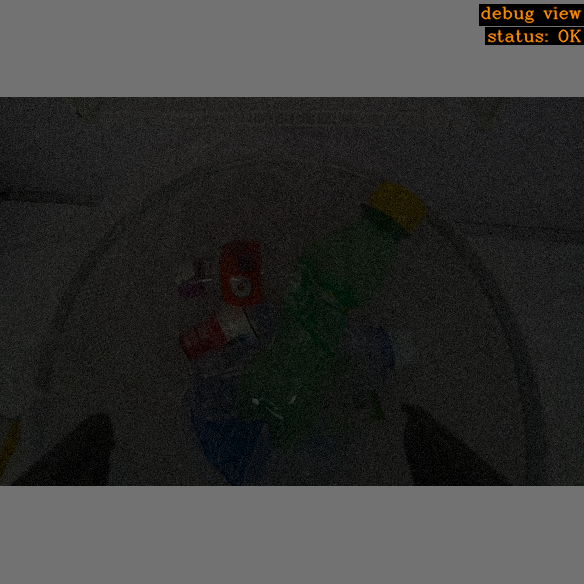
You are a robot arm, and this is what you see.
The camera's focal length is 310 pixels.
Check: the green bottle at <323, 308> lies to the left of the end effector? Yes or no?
No.
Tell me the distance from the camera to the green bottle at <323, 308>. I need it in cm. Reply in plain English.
From the lens, the green bottle at <323, 308> is about 18.1 cm away.
